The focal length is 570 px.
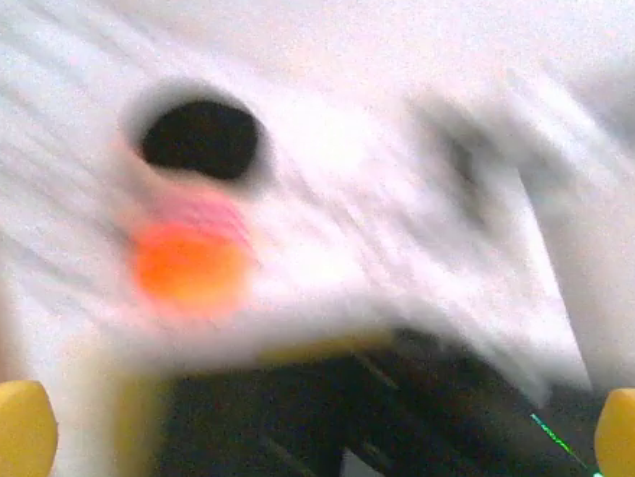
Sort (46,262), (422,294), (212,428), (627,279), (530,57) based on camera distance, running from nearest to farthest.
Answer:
(212,428), (46,262), (422,294), (530,57), (627,279)

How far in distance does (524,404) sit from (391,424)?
36mm

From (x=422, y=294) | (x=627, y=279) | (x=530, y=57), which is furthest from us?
(x=627, y=279)

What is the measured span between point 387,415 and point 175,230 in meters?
0.301

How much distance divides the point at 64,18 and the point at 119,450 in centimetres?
51.4

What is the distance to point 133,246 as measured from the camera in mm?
406

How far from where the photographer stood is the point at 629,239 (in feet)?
2.526

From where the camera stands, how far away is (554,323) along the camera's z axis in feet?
2.431

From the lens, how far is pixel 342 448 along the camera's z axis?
0.395 ft

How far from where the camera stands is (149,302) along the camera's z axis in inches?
17.22

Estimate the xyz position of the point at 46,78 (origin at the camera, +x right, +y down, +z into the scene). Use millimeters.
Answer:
(-231, -136, 480)

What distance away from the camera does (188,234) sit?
40.0 cm

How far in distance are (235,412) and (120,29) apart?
0.536 metres

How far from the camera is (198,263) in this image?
0.404 meters

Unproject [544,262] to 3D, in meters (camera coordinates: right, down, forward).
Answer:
(0.322, 0.034, 0.798)

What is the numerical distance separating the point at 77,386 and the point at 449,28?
20.25 inches

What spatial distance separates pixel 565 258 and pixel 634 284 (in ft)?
0.369

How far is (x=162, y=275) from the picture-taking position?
40.1 centimetres

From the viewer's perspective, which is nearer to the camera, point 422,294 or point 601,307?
point 422,294

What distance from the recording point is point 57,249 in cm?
41.6

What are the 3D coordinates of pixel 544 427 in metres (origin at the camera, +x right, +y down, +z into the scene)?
(0.054, 0.045, 0.134)

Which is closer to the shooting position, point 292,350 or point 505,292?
point 292,350
